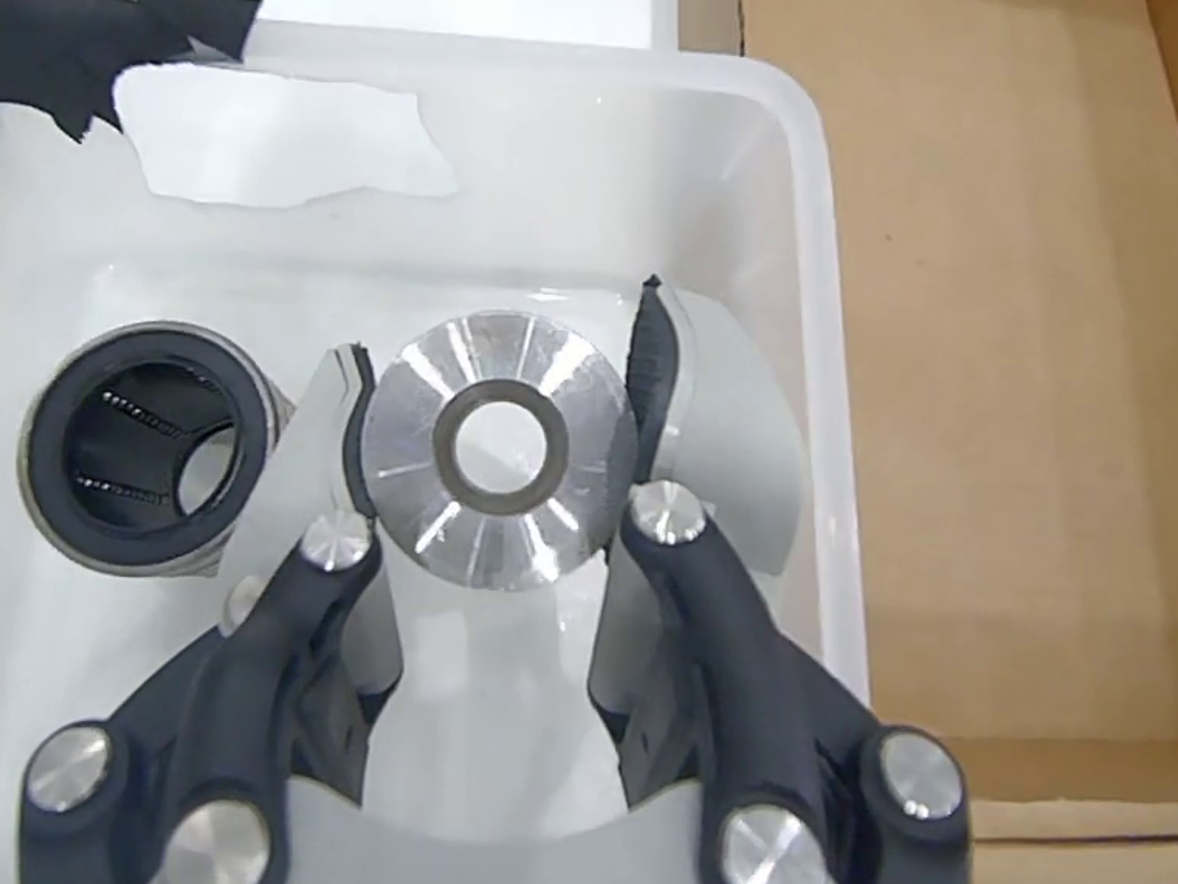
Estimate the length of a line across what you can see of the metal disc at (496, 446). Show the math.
True span ~ 4.2 cm
Endpoints: (459, 586), (533, 313)
Span in the image = sqrt((533 - 459)**2 + (586 - 313)**2) = 283 px
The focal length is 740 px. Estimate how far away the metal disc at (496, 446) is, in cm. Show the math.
Distance = focal length * true span / span in the image = 740 * 4.2 / 283 = 11.0 cm
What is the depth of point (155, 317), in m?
0.226
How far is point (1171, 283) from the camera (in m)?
0.258
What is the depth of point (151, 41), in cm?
14.3
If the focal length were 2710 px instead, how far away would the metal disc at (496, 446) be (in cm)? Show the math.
Distance = focal length * true span / span in the image = 2710 * 4.2 / 283 = 40.2 cm
